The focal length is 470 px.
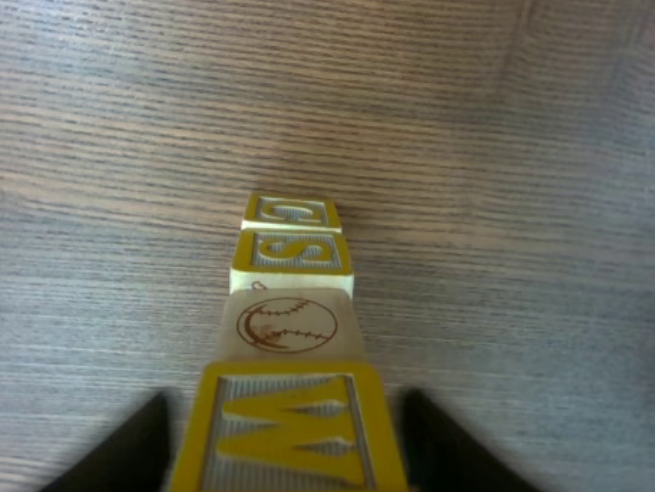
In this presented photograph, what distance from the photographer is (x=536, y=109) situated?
0.522ft

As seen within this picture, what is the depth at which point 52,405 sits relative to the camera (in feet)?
0.622

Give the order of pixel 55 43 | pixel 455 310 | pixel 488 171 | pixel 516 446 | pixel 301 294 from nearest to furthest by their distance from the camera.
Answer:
1. pixel 301 294
2. pixel 55 43
3. pixel 488 171
4. pixel 455 310
5. pixel 516 446

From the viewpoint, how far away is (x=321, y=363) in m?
0.083

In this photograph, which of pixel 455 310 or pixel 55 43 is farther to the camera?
pixel 455 310

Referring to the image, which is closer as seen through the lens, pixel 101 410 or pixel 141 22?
pixel 141 22

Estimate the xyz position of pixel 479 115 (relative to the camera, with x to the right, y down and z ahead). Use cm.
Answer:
(5.0, -4.3, 15.8)

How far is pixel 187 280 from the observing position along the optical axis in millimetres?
173

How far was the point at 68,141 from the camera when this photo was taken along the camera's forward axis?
0.150 metres

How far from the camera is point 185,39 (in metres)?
0.141

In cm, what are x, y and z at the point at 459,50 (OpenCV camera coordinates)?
(4.1, -6.2, 15.0)

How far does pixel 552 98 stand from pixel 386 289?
0.086 metres

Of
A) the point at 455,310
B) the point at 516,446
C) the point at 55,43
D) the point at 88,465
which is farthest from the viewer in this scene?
the point at 516,446

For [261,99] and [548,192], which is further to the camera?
[548,192]

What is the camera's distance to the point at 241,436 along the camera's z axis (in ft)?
0.220

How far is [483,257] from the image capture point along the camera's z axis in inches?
7.04

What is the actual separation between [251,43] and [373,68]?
0.039 m

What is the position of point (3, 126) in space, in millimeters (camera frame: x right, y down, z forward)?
(-108, -40, 146)

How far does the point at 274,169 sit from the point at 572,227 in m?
0.111

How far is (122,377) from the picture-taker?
7.37 inches

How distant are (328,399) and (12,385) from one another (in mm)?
175

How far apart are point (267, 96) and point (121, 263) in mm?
81
